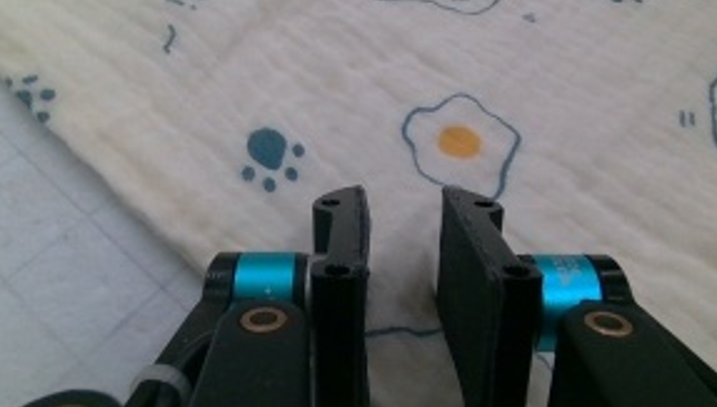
- What's the camera depth reading for the cloth @ (570, 61) (inches)?
= 5.9
- Is the distance from the camera to point (448, 360) smaller than the distance from the camera to point (413, 116)? Return a boolean.
= True
- Measure how far point (413, 116) and the cloth @ (570, 61) are from each other. I need it in inches.
= 2.0
- From point (608, 363), how far is point (470, 220) (inches)?
= 1.2
- I'm trying to tell which is farther from the camera, point (608, 363) or point (398, 13).
= point (398, 13)
